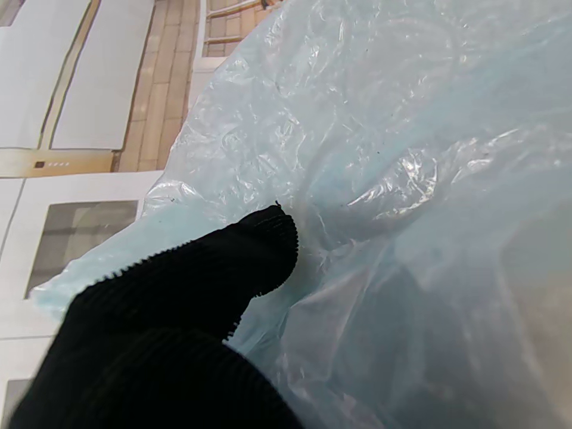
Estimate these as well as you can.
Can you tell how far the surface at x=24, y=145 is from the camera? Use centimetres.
51.1 cm.
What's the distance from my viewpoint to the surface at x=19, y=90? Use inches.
22.2 in.
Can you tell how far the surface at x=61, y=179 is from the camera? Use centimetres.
48.0 cm.
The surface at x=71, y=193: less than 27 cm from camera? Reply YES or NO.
NO.
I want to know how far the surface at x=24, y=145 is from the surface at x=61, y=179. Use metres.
0.096 m.
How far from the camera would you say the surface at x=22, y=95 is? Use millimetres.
558 mm.
